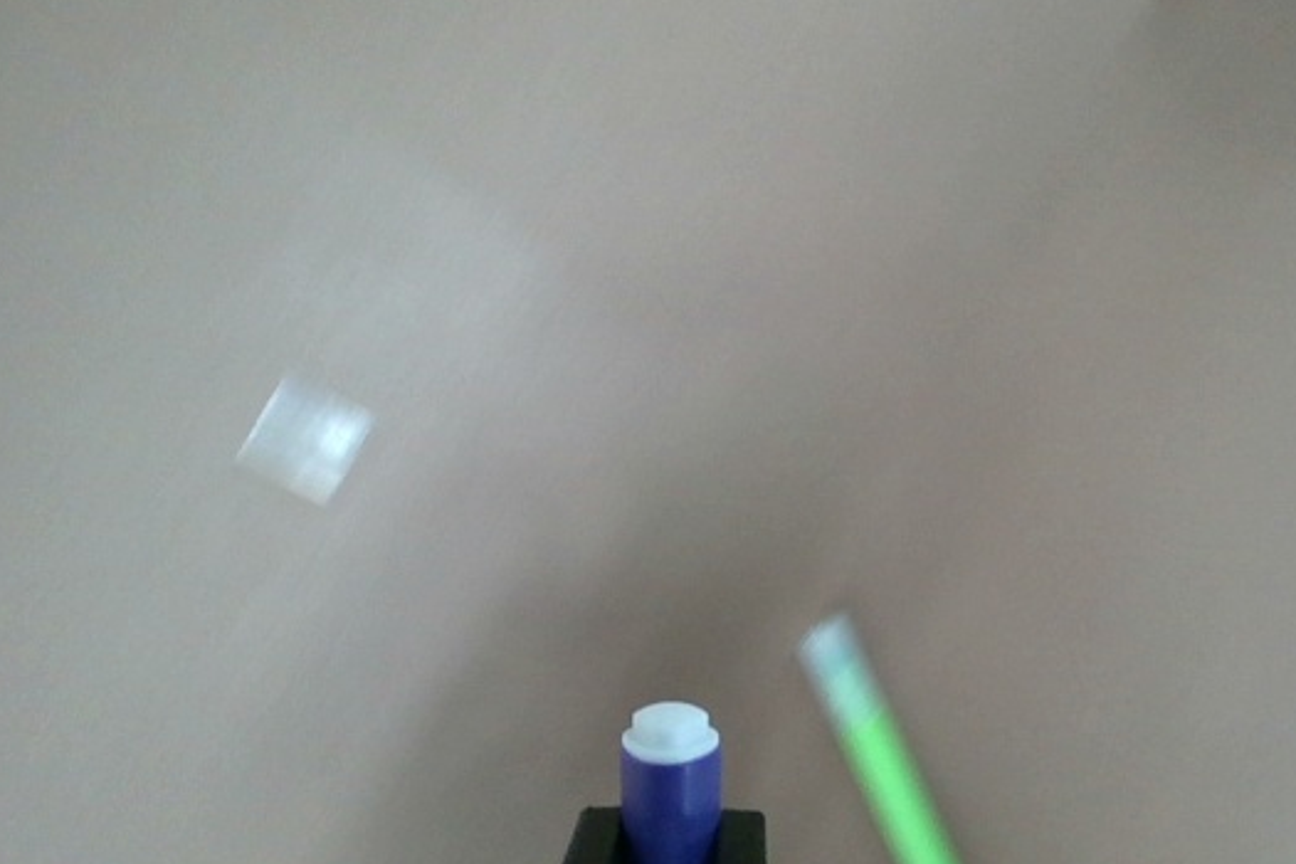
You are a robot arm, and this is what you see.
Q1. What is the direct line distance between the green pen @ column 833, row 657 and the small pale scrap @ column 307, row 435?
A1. 7.4 inches

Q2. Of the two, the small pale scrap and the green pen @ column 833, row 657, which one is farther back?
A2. The green pen

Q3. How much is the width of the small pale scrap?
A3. 1.2 inches

